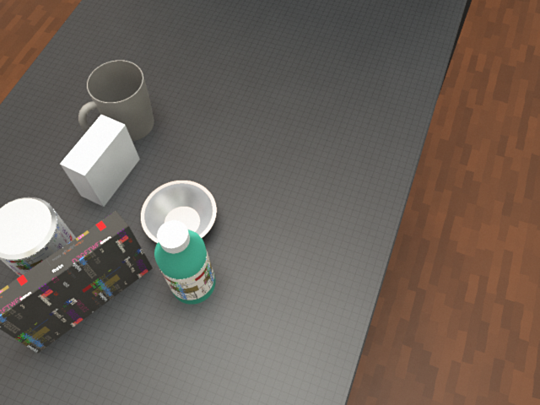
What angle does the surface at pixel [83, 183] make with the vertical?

approx. 0°

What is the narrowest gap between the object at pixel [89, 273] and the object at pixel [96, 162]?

approx. 89 mm

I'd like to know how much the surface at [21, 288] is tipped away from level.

approx. 0°

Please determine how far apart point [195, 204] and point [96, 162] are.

approx. 130 mm

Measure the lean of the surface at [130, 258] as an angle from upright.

approx. 0°

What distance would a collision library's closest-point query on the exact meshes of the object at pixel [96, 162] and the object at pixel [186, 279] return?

approx. 136 mm

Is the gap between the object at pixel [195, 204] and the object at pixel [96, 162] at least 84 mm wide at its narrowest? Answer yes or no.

no

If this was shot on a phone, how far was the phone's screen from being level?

approx. 30°

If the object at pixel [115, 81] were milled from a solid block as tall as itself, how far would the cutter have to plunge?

approx. 86 mm

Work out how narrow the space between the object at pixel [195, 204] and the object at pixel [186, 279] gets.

approx. 10 mm

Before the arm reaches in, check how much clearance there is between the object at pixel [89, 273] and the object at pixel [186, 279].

approx. 27 mm

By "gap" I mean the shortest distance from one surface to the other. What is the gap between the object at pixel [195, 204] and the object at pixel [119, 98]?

approx. 101 mm

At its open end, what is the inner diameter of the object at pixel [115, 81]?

approx. 70 mm

